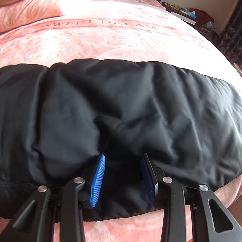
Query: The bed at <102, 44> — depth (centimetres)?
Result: 24.0 cm
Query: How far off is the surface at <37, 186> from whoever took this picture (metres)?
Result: 0.083 m
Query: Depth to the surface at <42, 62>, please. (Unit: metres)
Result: 0.190 m
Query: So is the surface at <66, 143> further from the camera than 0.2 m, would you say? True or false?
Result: False
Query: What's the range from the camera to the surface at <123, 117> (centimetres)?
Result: 12.6 cm
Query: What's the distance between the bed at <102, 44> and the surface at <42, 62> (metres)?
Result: 0.137 m
